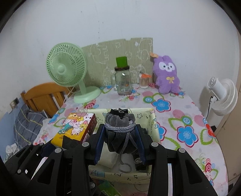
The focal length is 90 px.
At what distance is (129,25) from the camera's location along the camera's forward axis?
1.235ft

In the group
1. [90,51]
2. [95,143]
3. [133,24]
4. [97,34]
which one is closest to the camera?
[95,143]

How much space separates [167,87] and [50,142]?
0.471m

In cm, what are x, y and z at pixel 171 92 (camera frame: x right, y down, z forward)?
(26.4, -5.6, 42.3)

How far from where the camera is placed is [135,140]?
0.353 feet

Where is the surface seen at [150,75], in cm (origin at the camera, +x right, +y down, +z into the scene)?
(15.1, -13.8, 43.5)

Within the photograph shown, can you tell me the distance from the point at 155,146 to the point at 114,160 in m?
0.152

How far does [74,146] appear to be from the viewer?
0.316ft

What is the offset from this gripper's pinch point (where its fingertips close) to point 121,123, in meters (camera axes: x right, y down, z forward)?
(0.001, -0.013, -0.022)

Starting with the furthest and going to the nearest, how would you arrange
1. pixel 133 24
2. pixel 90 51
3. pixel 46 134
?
pixel 90 51 > pixel 133 24 > pixel 46 134

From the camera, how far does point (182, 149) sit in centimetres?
6.3

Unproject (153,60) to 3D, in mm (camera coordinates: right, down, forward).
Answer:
(198, -249, 479)

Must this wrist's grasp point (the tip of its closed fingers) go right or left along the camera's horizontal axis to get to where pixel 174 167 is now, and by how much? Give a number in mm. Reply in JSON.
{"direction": "right", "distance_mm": 48}

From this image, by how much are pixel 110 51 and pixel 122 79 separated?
20.7 cm

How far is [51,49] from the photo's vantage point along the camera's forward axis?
271mm

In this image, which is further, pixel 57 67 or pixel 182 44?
pixel 182 44

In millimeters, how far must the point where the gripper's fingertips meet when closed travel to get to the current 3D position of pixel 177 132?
218

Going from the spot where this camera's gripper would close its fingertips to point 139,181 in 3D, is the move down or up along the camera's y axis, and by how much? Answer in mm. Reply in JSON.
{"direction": "down", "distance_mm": 71}

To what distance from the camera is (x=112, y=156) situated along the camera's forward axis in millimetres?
188

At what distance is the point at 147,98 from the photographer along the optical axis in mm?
417

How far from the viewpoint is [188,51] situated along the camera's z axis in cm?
40.0

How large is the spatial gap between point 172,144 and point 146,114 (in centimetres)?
12.5

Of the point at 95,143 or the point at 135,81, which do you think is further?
the point at 135,81

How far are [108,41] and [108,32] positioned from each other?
0.184 ft

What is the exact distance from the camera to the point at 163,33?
0.372 m

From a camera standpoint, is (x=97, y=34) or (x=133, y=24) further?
(x=97, y=34)

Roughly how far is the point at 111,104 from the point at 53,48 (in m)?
0.374
